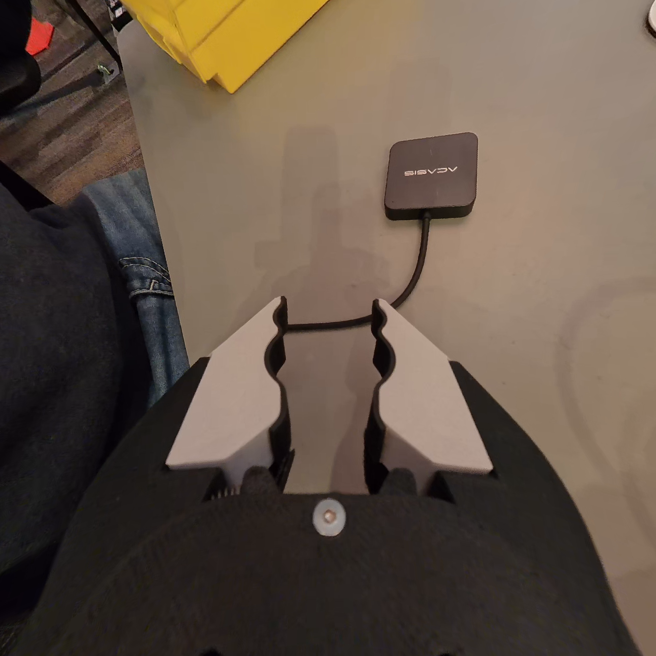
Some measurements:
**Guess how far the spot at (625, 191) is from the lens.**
The camera's distance to the spot at (625, 191) comes out to 16.9 centimeters.

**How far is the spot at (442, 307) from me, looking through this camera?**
The spot at (442, 307) lies at roughly 18.3 centimeters from the camera.

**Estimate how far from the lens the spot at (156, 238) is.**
The estimated depth of the spot at (156, 238) from the camera is 29.4 centimeters.

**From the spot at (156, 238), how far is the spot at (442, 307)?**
Measured point to point, the spot at (156, 238) and the spot at (442, 307) are 29.4 centimeters apart.

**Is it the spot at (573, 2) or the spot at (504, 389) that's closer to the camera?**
Of the spot at (573, 2) and the spot at (504, 389), nearest the camera position is the spot at (504, 389).

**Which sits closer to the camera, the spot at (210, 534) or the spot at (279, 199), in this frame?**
Of the spot at (210, 534) and the spot at (279, 199), the one in front from the camera's view is the spot at (210, 534).

